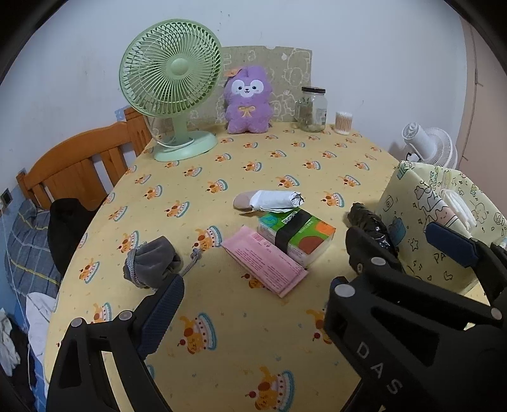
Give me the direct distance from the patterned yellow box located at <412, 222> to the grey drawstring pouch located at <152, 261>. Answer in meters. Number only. 0.266
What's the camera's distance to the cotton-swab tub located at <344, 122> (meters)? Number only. 0.510
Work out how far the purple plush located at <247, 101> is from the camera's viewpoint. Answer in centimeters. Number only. 46.3
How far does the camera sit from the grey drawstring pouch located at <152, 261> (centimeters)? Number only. 16.3
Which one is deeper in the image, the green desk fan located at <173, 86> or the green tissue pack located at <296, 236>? green desk fan
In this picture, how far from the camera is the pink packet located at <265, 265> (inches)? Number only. 7.5
